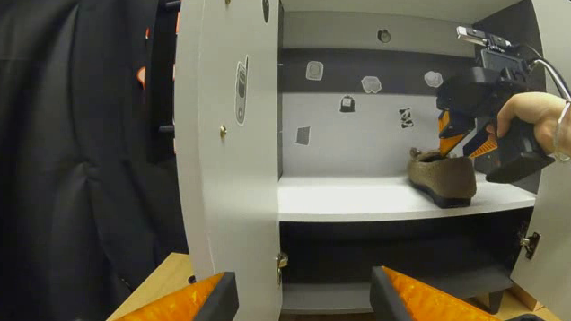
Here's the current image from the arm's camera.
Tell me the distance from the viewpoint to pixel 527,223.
0.382 m
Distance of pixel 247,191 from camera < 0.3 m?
Yep
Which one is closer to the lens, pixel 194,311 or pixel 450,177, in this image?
Pixel 194,311
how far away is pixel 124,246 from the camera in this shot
0.890 m
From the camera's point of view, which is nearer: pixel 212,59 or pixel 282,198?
Pixel 212,59
